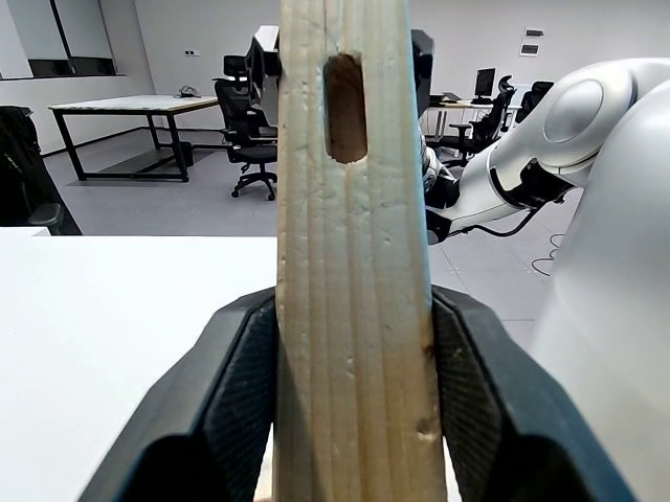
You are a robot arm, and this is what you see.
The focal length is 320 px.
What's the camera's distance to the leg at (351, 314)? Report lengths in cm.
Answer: Approximately 8.1 cm.
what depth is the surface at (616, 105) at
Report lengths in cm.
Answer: I'd estimate 25.4 cm.
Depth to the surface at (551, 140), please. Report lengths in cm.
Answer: About 29.6 cm.
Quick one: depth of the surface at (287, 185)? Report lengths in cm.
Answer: About 8.7 cm.
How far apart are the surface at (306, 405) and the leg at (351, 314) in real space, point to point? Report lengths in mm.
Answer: My estimate is 24 mm.
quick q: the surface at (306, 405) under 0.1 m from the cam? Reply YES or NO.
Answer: YES
